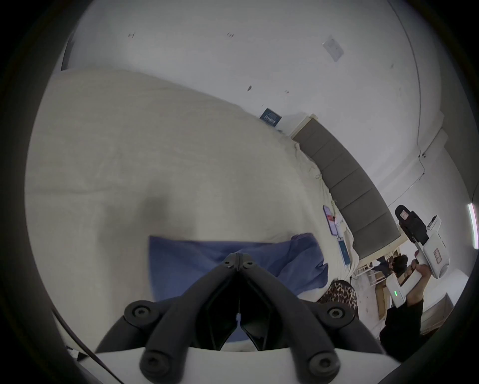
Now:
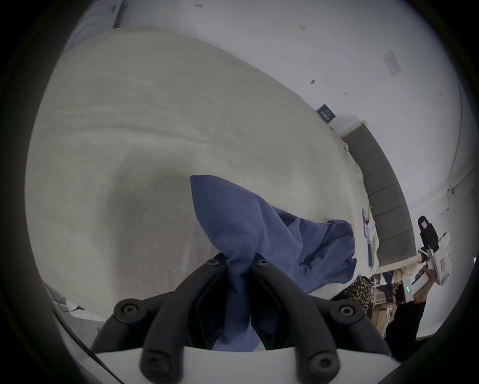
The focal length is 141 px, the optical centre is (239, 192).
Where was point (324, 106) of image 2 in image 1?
[267, 110]
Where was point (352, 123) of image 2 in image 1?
[301, 120]
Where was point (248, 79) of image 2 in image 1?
[165, 102]
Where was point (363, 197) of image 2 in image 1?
[323, 194]
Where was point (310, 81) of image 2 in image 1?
[247, 88]
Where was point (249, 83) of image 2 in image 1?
[163, 107]
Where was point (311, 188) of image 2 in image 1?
[228, 210]
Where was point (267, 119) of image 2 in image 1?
[171, 143]
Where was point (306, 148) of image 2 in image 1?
[228, 161]
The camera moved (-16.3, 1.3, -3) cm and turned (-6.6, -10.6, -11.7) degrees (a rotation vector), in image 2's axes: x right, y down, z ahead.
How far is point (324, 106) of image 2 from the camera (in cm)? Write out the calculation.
Match in image 1: (267, 110)
Lens distortion: too large to triangulate
Depth ≈ 90.9 cm
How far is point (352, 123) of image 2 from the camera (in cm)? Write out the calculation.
Match in image 1: (301, 120)
Lens distortion: too large to triangulate
Depth ≈ 96.1 cm
